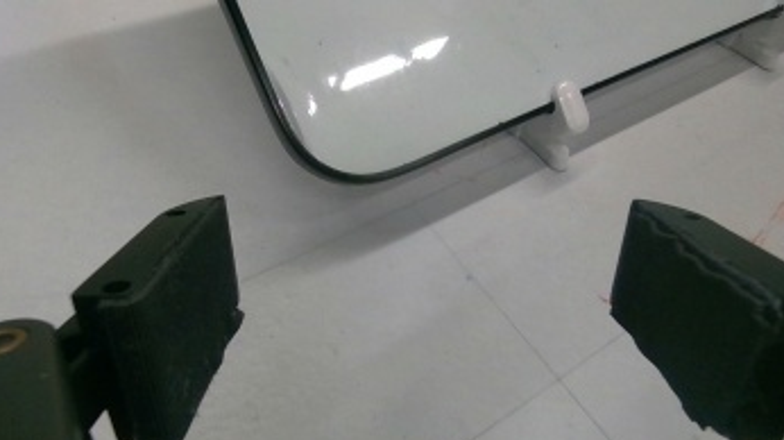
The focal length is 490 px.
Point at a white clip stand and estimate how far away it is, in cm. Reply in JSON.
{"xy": [544, 132], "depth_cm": 21.8}
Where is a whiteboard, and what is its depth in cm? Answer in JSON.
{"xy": [395, 80], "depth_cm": 17.8}
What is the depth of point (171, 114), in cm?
23.3
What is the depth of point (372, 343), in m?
0.174
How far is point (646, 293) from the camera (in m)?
0.093
